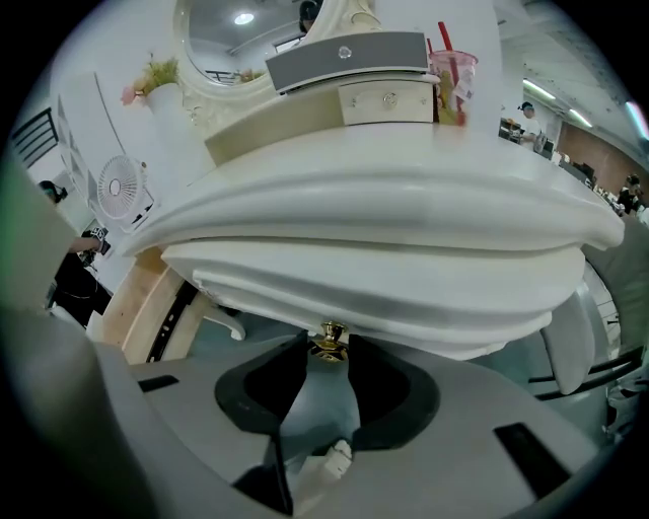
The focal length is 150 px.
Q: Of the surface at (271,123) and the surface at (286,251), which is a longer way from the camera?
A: The surface at (271,123).
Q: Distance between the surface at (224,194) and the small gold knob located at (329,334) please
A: Approx. 0.104 meters.
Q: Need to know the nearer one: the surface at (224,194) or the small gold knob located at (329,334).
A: The surface at (224,194).
